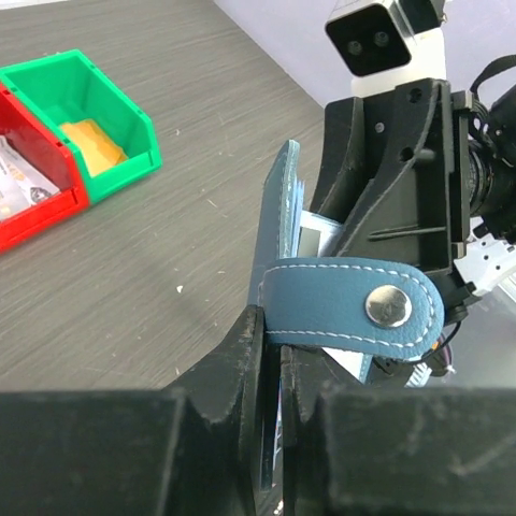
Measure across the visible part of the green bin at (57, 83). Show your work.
True size ≈ 18.4 cm
Opposite edges: (43, 58), (135, 179)
Size in the image = √((135 − 43)² + (179 − 58)²) = 152 px
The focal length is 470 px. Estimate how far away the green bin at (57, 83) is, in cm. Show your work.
Distance = focal length × true size ÷ size in the image = 470 × 18.4 ÷ 152 = 56.9 cm
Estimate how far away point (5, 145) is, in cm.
55.8
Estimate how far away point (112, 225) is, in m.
0.581
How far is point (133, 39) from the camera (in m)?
0.780
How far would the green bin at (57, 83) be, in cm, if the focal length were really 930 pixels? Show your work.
Distance = focal length × true size ÷ size in the image = 930 × 18.4 ÷ 152 = 112.6 cm
